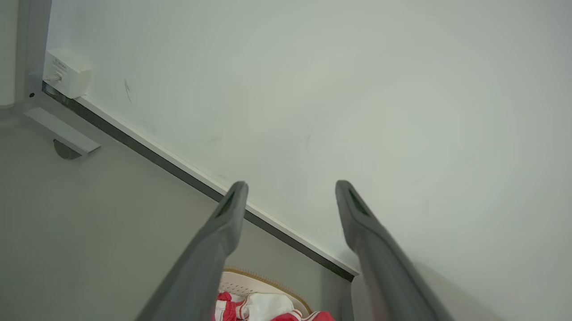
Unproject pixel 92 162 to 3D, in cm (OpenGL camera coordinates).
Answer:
(-52.0, 2.1, -56.5)

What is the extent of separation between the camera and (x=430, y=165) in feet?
1.977

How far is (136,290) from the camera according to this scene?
0.450 m

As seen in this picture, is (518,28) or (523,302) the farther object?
(523,302)

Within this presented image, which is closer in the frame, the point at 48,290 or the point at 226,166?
the point at 48,290

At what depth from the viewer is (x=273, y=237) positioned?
2.638ft

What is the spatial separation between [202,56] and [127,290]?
548mm

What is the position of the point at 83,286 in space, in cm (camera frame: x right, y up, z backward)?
(-39.6, -22.8, -40.0)

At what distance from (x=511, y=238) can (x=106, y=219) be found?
121.4 centimetres

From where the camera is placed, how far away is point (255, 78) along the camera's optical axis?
1.748 feet

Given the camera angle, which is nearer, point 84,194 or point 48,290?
point 48,290

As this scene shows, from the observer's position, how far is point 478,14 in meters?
0.419

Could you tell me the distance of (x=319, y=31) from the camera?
0.469 m

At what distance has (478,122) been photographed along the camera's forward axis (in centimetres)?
52.9

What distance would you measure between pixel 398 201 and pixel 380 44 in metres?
0.454

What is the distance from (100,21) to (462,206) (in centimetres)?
111.2

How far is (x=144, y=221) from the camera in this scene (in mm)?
556

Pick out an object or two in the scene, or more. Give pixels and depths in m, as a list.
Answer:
- basket (272, 286): 0.502 m
